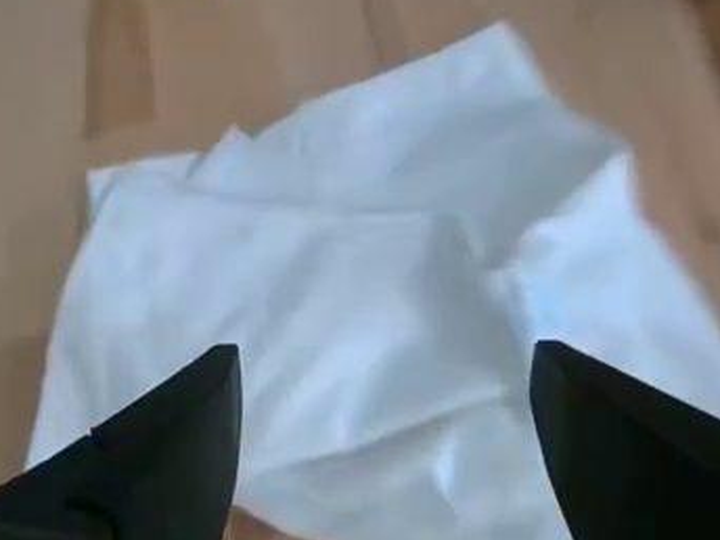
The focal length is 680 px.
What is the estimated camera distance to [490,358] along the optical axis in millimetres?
175

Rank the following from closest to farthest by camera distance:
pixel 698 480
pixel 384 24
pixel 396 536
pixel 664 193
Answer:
pixel 698 480 → pixel 396 536 → pixel 664 193 → pixel 384 24

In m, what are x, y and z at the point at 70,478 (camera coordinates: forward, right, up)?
(0.063, -0.027, -0.020)

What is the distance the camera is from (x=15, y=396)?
243 millimetres

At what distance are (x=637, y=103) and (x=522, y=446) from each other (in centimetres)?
11.3

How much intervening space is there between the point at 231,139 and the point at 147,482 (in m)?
0.172

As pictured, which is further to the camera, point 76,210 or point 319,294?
point 76,210

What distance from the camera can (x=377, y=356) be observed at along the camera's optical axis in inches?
7.13

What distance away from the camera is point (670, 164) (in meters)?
0.208

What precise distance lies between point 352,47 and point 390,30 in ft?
0.047

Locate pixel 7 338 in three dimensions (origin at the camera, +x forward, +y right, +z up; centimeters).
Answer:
(24.8, -13.2, -2.5)

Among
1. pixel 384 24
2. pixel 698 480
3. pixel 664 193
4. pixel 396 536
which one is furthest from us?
pixel 384 24

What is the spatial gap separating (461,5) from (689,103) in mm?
81

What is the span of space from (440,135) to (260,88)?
0.072 metres

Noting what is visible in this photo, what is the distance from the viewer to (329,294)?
0.190m

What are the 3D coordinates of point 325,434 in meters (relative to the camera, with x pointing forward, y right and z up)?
(0.180, -0.009, -0.043)

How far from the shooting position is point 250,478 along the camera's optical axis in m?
0.186

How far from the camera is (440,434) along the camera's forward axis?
174 mm

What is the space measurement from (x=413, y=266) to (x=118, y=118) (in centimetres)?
13.9

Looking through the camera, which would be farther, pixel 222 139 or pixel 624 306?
pixel 222 139

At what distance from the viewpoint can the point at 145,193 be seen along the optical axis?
0.671 ft

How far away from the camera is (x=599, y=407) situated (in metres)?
0.085
